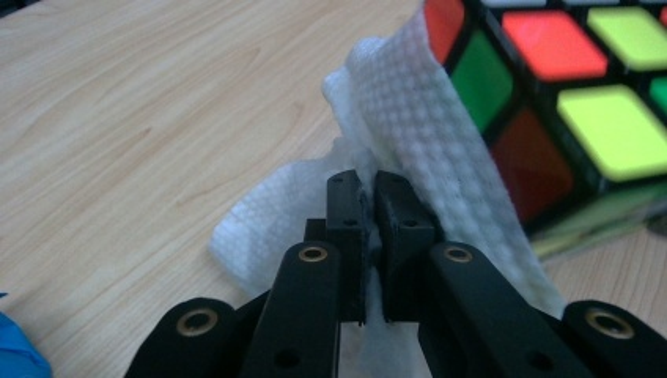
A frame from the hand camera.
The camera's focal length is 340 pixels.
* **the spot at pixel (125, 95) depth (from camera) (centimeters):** 23
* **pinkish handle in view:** no
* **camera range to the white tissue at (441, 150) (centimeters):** 7
